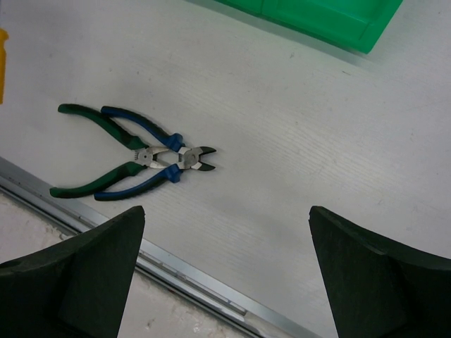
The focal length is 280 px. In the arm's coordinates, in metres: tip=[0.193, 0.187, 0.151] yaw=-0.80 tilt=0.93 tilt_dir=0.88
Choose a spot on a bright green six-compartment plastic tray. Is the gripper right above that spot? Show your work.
Bright green six-compartment plastic tray: at (348, 24)
Spot straight below the gripper: (248, 202)
Error right in the picture ≈ 0.103 m
Error up in the picture ≈ 0.173 m
Picture right, in the arm's axes = (cos(yaw), sin(yaw)) = (cos(-0.80), sin(-0.80)) = (0.697, -0.717)
Picture up, in the arm's axes = (-sin(yaw), cos(yaw)) = (0.717, 0.697)
Move = error right × picture right + error up × picture up = 0.103 × (0.697, -0.717) + 0.173 × (0.717, 0.697) = (0.196, 0.047) m
New position = tip + move = (0.193, 0.187) + (0.196, 0.047) = (0.389, 0.234) m
Length of the move = √(0.196² + 0.047²) = 0.202 m
Lined up (within 0.02 m)? 0.202 ≥ 0.02, so no
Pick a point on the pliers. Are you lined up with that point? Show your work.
Pliers: at (146, 154)
Spot straight below the gripper: (248, 202)
Error right in the picture ≈ -0.115 m
Error up in the picture ≈ 0.056 m
Picture right, in the arm's axes = (cos(yaw), sin(yaw)) = (cos(-0.80), sin(-0.80)) = (0.697, -0.717)
Picture up, in the arm's axes = (-sin(yaw), cos(yaw)) = (0.717, 0.697)
Move = error right × picture right + error up × picture up = -0.115 × (0.697, -0.717) + 0.056 × (0.717, 0.697) = (-0.040, 0.121) m
New position = tip + move = (0.193, 0.187) + (-0.040, 0.121) = (0.153, 0.308) m
Length of the move = √((-0.040)² + 0.121²) = 0.127 m
Lined up (within 0.02 m)? 0.127 ≥ 0.02, so no
